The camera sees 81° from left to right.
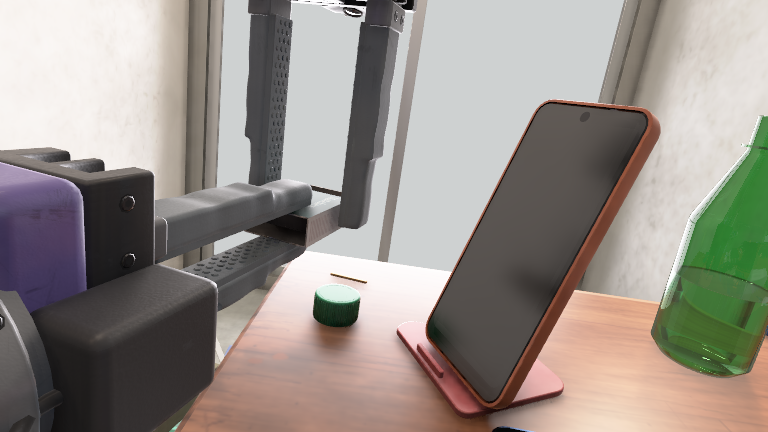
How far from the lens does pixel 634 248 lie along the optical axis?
4.553ft

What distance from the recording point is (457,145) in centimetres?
162.1

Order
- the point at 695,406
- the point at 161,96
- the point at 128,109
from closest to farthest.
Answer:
the point at 695,406 < the point at 128,109 < the point at 161,96

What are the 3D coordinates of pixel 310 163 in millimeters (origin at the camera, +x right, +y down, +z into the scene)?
(-271, -194, 1658)

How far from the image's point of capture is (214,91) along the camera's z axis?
1.586 metres

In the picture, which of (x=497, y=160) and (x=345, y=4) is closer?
(x=345, y=4)

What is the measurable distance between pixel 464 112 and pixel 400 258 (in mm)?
595

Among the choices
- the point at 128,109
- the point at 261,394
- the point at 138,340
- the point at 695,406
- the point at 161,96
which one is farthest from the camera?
the point at 161,96

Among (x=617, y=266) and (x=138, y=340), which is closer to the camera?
(x=138, y=340)

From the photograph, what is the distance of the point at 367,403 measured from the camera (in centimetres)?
23.0

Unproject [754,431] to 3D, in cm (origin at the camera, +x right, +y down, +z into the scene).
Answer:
(20.8, 12.1, 25.3)

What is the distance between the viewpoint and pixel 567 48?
1.523 meters

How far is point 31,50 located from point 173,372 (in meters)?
1.086

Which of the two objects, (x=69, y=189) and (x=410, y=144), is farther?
(x=410, y=144)

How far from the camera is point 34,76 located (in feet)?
2.986

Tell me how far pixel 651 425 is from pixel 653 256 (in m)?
1.215

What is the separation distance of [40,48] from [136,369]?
1.110m

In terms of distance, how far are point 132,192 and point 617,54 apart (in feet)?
5.630

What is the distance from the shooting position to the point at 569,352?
30.9 centimetres

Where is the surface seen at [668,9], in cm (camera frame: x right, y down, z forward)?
(88.1, -64.0, 139.1)

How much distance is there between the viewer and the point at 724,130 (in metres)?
1.080

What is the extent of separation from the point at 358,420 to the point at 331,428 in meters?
0.014

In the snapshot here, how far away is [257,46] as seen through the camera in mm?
226
